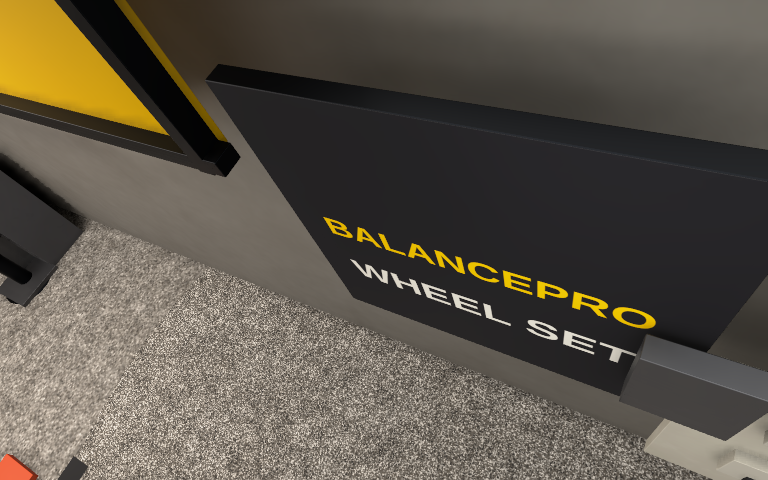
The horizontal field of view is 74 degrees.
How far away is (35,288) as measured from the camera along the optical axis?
11.137ft

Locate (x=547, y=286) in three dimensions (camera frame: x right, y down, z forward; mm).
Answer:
(242, 69, 757)

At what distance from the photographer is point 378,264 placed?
99.8 centimetres

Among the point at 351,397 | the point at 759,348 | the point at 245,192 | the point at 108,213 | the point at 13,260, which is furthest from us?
the point at 13,260

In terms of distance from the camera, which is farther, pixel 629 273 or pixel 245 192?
pixel 245 192

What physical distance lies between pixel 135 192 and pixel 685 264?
8.101 feet

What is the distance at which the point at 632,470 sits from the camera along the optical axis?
204.7 centimetres

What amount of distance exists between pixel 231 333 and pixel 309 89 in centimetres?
245.6

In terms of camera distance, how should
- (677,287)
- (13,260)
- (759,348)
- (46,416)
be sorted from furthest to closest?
(13,260) > (46,416) > (759,348) > (677,287)

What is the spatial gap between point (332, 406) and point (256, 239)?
91.1 cm

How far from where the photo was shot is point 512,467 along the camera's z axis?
7.085ft

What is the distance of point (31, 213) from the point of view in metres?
3.28

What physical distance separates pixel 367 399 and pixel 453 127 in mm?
2123

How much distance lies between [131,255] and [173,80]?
2.92 m

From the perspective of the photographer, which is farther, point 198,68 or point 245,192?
point 245,192

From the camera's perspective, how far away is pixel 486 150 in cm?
55.6

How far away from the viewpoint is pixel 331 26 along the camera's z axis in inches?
35.86

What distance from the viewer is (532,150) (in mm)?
523

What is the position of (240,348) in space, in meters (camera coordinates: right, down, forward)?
(-0.785, 0.594, 2.796)

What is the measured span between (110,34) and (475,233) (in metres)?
0.57

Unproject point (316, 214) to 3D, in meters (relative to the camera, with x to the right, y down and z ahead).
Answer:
(-0.123, -0.046, 0.927)

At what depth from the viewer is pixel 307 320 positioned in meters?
2.78

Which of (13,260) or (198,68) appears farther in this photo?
(13,260)
